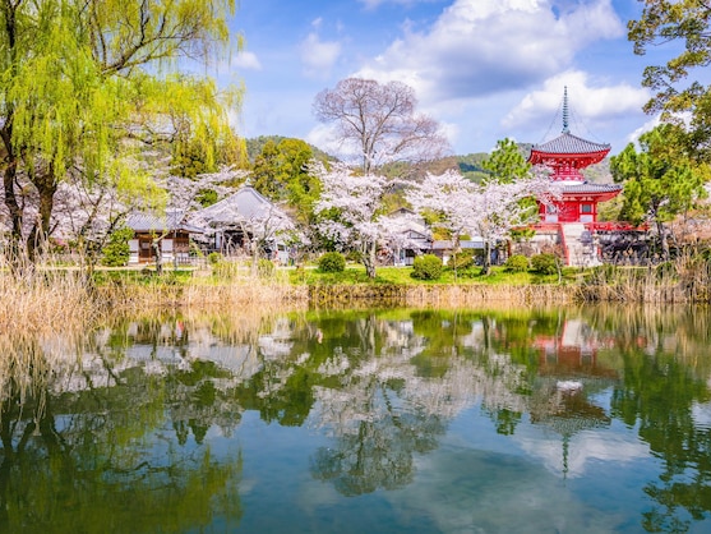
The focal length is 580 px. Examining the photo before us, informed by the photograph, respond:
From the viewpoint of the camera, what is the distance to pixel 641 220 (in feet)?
70.4

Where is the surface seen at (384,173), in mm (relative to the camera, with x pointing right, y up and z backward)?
(1263, 4026, -24863)

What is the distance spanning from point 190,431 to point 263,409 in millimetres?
917

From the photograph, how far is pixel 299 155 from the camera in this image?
120 feet

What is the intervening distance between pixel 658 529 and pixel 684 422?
94.5 inches

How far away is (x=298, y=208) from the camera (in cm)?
2772

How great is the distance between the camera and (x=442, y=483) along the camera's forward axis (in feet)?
13.2

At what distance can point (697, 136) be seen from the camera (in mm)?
12512

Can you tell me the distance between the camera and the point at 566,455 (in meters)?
4.59

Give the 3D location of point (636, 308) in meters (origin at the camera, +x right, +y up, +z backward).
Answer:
(7.96, -1.18, -16.36)

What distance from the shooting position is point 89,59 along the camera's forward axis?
9889 millimetres

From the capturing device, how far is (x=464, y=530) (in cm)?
336

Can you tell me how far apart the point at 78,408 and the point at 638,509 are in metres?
5.08

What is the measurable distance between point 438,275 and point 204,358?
45.2 ft

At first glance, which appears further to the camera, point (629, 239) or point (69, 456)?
point (629, 239)

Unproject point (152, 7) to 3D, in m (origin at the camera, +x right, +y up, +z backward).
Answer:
(-3.87, 4.95, -11.09)

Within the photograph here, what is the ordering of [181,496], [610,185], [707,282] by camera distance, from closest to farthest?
[181,496] < [707,282] < [610,185]

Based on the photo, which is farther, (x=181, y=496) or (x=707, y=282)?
(x=707, y=282)

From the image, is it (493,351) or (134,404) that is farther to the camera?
(493,351)

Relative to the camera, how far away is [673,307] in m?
16.4

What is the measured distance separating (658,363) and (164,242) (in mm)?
25402

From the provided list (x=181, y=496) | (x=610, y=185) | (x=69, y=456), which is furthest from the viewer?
(x=610, y=185)

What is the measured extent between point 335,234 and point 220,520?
20605 millimetres
